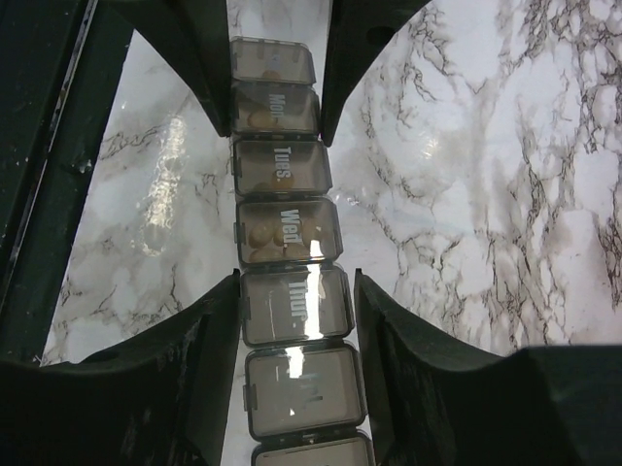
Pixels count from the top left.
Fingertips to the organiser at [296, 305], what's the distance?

Close to 0.016 m.

